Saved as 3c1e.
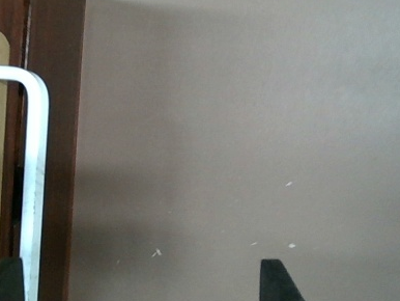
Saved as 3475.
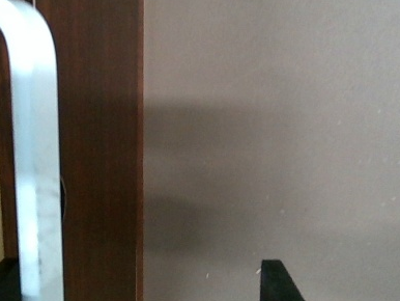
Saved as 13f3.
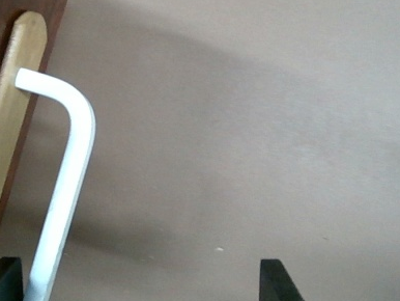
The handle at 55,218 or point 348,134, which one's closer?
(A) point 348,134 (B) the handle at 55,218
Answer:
B
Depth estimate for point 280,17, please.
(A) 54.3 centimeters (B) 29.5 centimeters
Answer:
B
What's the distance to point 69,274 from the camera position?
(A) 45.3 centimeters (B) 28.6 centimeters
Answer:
B
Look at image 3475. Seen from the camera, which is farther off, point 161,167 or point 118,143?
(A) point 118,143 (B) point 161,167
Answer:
B
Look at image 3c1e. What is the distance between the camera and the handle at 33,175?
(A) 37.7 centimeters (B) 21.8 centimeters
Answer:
B
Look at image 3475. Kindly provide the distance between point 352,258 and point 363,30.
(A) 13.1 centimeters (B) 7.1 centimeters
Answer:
A
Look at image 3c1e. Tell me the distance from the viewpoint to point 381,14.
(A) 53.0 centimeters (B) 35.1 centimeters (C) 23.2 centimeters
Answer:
B
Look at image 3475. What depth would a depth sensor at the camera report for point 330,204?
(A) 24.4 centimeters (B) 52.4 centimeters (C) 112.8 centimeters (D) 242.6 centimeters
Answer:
A
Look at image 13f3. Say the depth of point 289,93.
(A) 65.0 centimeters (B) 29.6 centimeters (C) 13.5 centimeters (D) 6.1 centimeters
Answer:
B
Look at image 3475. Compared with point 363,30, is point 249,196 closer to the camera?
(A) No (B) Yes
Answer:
A
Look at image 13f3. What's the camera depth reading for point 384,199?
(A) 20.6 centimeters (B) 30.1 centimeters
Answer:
B
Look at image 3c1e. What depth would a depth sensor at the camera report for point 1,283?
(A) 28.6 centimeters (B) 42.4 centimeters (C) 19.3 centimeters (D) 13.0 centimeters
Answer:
D
